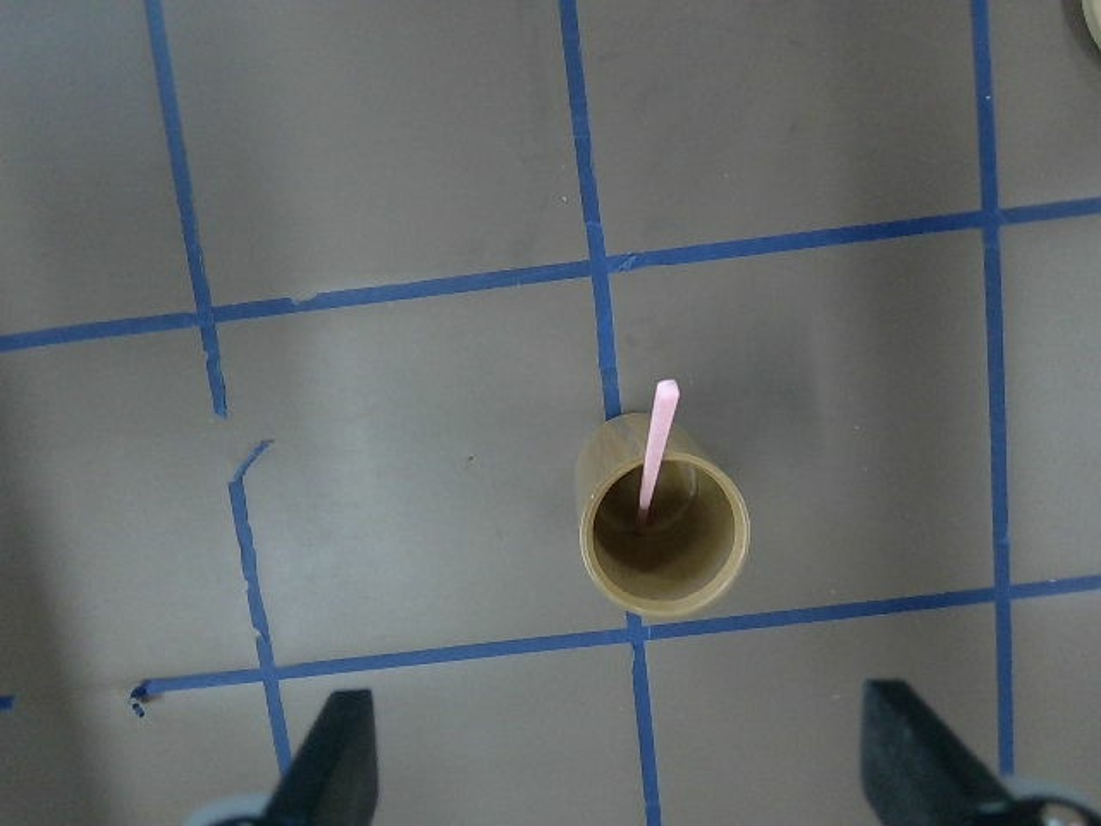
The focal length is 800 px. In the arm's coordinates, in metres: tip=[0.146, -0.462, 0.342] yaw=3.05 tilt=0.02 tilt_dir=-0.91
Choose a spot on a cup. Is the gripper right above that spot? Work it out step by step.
Cup: at (666, 568)
Spot straight below the gripper: (587, 483)
Error right in the picture ≈ 0.042 m
Error up in the picture ≈ -0.054 m
Picture right, in the arm's axes = (cos(yaw), sin(yaw)) = (cos(3.05), sin(3.05)) = (-0.996, 0.091)
Picture up, in the arm's axes = (-sin(yaw), cos(yaw)) = (-0.091, -0.996)
Move = error right × picture right + error up × picture up = 0.042 × (-0.996, 0.091) + (-0.054) × (-0.091, -0.996) = (-0.037, 0.058) m
Goal = tip + move = (0.146, -0.462) + (-0.037, 0.058) = (0.109, -0.404) m
Length of the move = √((-0.037)² + 0.058²) = 0.069 m
Lined up (within 0.02 m)? 0.069 ≥ 0.02, so no
